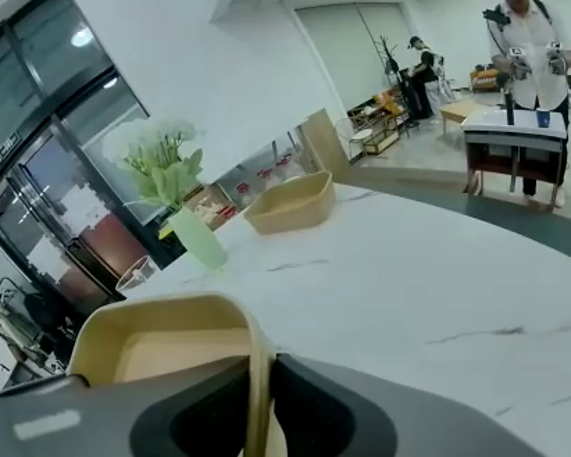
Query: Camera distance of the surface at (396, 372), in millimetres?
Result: Approximately 122 millimetres.
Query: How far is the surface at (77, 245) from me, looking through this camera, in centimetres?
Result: Approximately 196.1 centimetres.
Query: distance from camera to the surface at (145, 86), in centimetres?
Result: Approximately 185.9 centimetres.
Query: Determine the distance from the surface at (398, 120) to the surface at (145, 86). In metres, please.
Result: Approximately 3.873 metres.
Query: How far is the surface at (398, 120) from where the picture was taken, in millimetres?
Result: Approximately 3425 millimetres.
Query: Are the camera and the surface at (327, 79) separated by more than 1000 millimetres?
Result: Yes.
